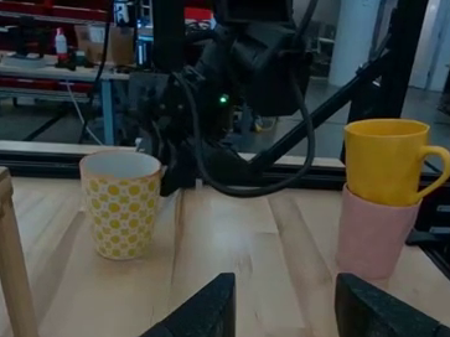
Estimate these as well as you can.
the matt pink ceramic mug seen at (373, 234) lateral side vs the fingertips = right
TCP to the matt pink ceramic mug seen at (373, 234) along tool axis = 0.325 meters
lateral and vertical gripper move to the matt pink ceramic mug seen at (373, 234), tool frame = right 0.121 meters; down 0.108 meters
